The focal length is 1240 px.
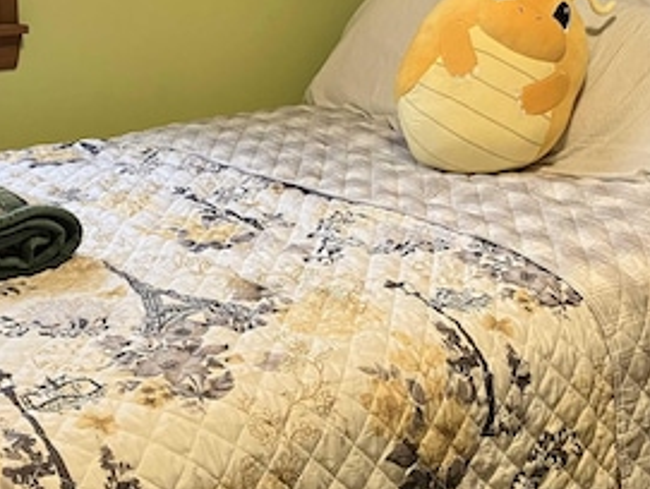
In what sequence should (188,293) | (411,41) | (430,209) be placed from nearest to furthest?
1. (188,293)
2. (430,209)
3. (411,41)

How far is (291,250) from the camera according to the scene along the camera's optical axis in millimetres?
1842

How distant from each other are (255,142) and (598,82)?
680 millimetres

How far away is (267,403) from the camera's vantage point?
4.59 feet

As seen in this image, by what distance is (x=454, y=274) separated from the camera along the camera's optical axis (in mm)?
1753

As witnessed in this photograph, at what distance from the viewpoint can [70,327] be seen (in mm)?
1529

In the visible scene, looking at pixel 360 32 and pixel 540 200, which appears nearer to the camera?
pixel 540 200

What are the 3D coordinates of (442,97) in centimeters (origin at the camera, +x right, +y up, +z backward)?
(21, 26, -225)

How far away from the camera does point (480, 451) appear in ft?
5.14

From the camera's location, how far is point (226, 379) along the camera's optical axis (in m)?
1.41

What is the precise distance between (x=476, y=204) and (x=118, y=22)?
3.53ft

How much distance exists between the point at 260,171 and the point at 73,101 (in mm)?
654

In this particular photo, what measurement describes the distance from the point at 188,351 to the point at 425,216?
658 mm

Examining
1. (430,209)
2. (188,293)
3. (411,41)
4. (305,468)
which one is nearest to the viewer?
(305,468)

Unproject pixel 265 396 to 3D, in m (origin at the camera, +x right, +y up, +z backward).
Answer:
(-0.07, -0.17, -1.40)

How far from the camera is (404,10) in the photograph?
2.81 m

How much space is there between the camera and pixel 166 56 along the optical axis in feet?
9.41

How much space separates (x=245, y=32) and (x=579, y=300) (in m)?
1.49

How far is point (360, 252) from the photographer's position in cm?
183

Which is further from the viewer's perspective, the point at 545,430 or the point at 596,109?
the point at 596,109

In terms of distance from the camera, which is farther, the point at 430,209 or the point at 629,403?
the point at 430,209

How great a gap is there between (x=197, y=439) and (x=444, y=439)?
0.35m

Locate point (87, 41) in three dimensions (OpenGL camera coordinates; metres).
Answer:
(-0.53, 0.45, -2.73)
